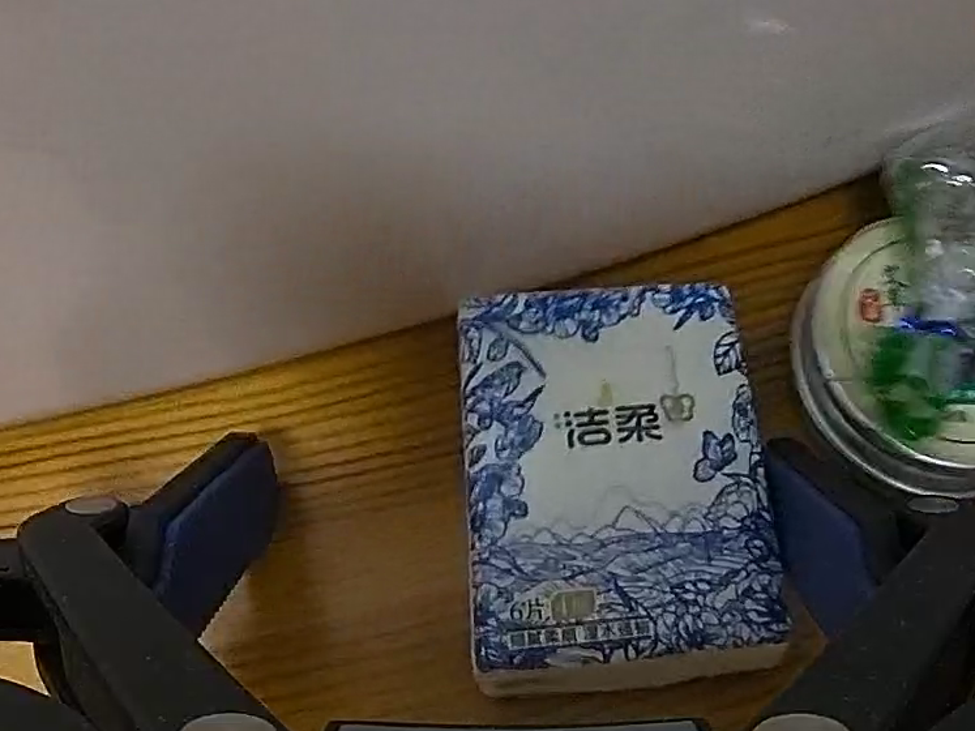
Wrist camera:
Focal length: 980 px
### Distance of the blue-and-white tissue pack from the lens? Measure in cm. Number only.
13.3

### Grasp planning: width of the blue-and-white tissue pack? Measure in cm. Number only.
4.2

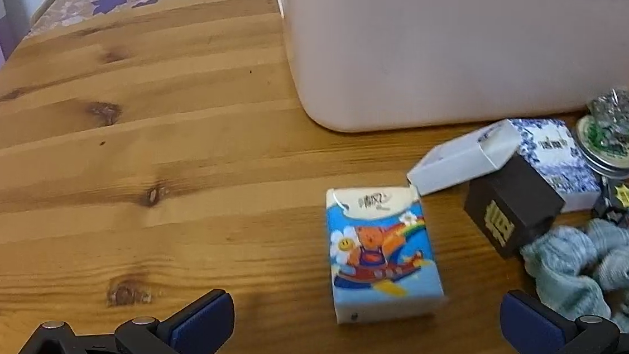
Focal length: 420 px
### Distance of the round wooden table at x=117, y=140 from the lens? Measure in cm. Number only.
25.0

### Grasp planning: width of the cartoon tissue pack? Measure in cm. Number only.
4.6

